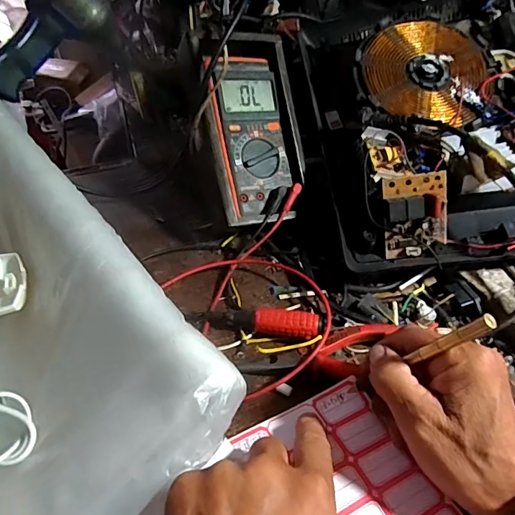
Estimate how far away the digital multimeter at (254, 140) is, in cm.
45.4
